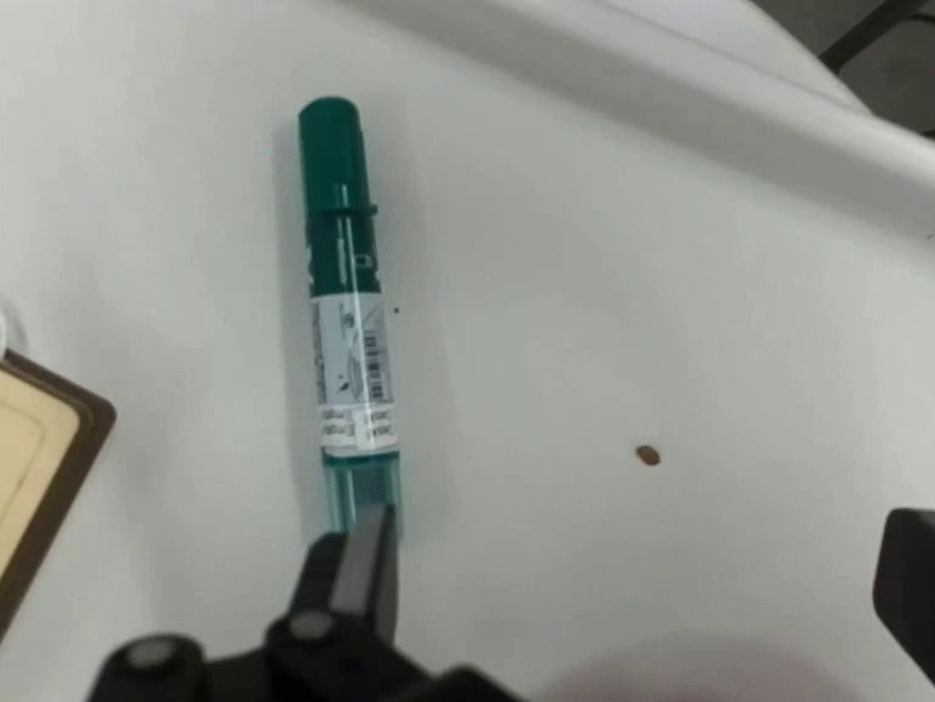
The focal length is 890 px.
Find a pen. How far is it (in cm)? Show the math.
Location: (361, 446)
Endpoints: (312, 316), (383, 309)
Apparent span = √((383 - 312)² + (316 - 309)²) = 71 px
Actual span ≈ 2.0 cm
Distance = focal length × actual span / apparent span = 890 × 2.0 / 71 = 25.1 cm
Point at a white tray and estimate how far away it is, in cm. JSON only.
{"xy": [710, 274], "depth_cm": 27.7}
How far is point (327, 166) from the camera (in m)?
0.250
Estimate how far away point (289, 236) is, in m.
0.270
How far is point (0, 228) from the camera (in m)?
0.267
